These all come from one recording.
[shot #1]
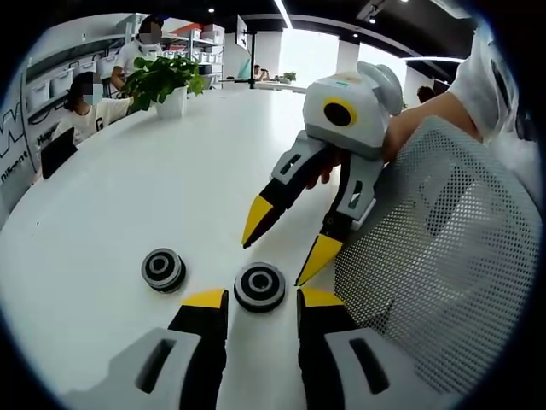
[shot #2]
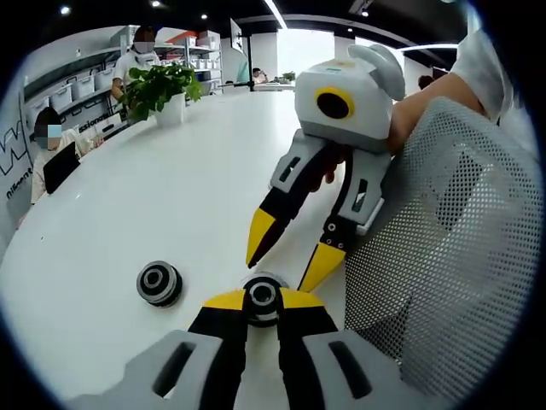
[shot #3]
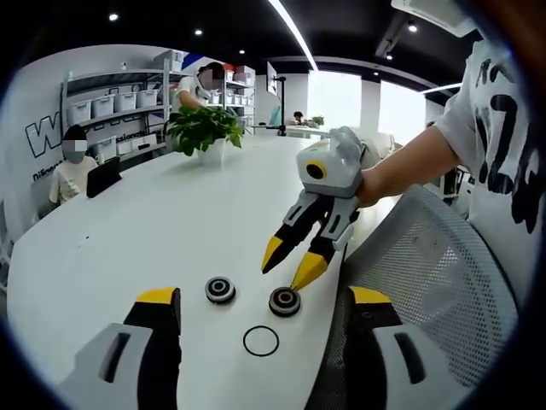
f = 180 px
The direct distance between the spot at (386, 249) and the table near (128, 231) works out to 54.8 cm.
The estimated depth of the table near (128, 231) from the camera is 35.2 cm.
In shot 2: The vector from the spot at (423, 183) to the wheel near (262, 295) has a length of 17.1 cm.
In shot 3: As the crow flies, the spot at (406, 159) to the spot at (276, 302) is 28.8 cm.
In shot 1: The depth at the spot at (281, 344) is 11.5 cm.
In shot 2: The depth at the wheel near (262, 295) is 12.3 cm.
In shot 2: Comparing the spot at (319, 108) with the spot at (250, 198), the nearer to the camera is the spot at (319, 108).
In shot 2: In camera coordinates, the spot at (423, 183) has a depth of 12.0 cm.
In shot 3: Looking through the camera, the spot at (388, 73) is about 325.7 cm away.
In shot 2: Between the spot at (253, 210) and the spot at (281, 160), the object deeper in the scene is the spot at (253, 210).
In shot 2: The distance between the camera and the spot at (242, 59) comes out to 390.9 cm.
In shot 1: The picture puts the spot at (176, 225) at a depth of 19.8 cm.
